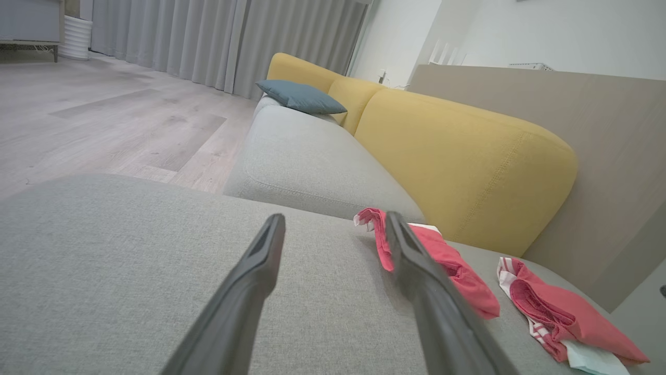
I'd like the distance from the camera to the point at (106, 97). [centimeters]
168.2 centimeters
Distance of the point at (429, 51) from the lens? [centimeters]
173.2 centimeters
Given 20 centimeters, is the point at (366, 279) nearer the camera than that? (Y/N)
N
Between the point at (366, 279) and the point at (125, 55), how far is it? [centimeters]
414.0 centimeters
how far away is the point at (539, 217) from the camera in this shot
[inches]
27.9 inches
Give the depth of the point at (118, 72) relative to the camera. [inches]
93.7 inches
